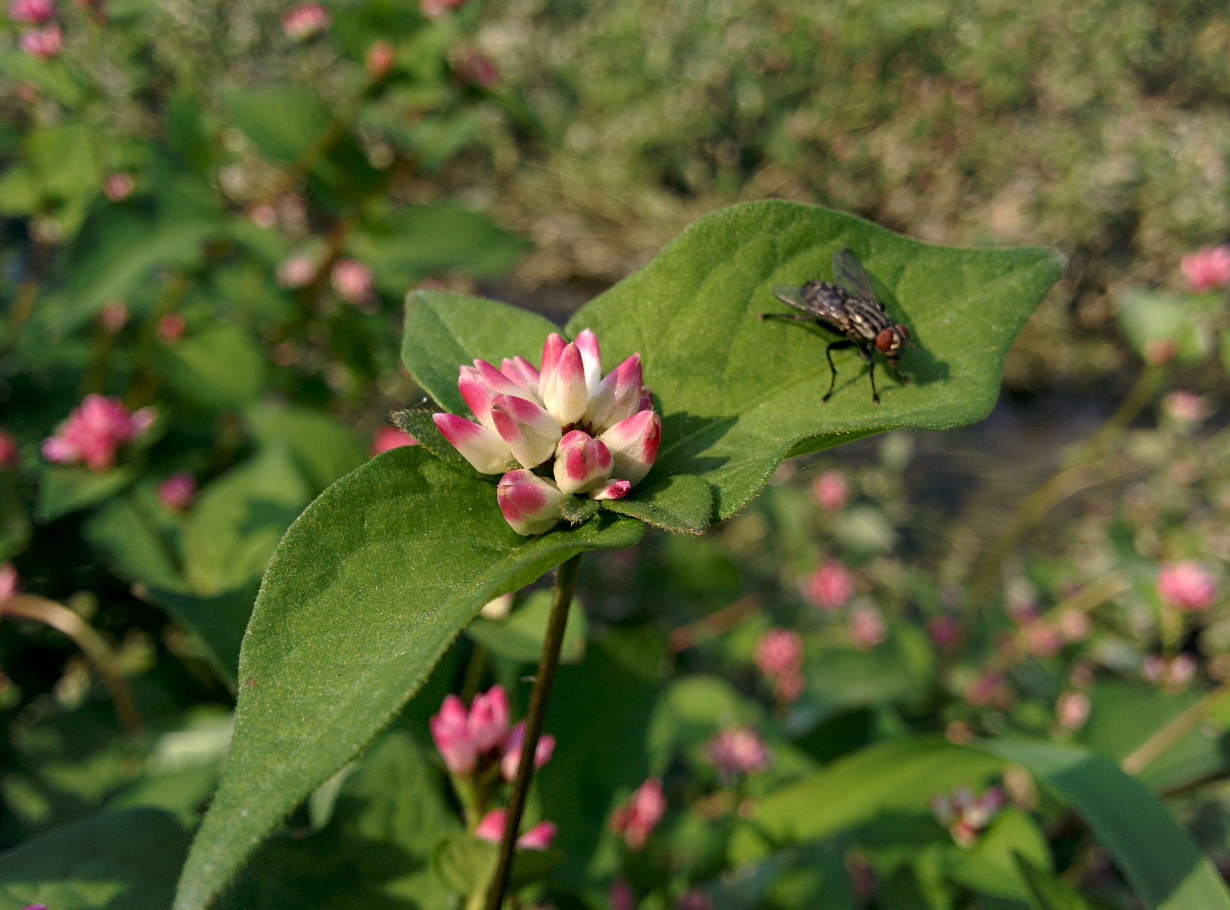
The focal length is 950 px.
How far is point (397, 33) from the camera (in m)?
0.136
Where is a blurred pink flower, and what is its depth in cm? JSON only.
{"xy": [95, 433], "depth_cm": 10.2}
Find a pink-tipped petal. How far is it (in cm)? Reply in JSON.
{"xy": [475, 443], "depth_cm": 5.1}
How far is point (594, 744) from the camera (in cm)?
8.6
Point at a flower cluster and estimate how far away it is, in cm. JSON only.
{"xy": [556, 429], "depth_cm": 5.2}
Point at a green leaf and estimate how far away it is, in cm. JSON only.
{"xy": [785, 363], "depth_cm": 5.8}
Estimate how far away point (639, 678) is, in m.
0.090
